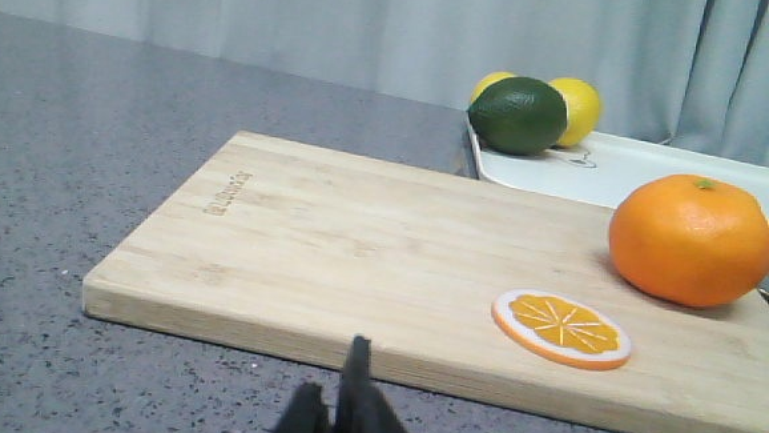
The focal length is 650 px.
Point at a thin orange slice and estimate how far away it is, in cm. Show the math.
Position in the image: (560, 327)
Edges: (495, 302), (628, 358)
Span in the image = sqrt((628 - 495)^2 + (358 - 302)^2) = 144 px
True span: about 5.8 cm
Depth = focal length * true span / span in the image = 650 * 5.8 / 144 = 26.2 cm
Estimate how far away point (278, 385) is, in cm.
24.2
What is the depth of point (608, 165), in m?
0.630
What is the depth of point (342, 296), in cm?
27.7
